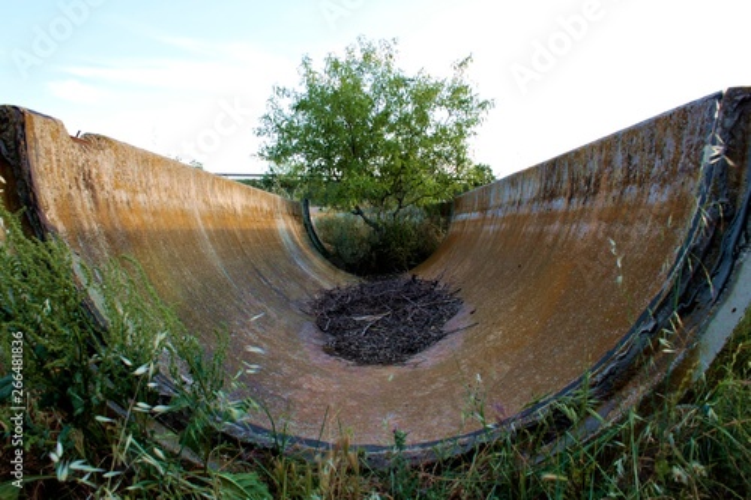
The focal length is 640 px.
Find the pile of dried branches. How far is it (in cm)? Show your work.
Position in the image: (385, 319)
Edges: (320, 328), (460, 307)
Size in the image = √((460 - 320)² + (328 - 307)²) = 142 px
Physical size ≈ 71.7 cm
Distance = focal length · physical size / size in the image = 640 · 71.7 / 142 = 323.2 cm
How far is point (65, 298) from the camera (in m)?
1.74
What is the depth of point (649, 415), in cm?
175.3
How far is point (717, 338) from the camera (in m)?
1.74
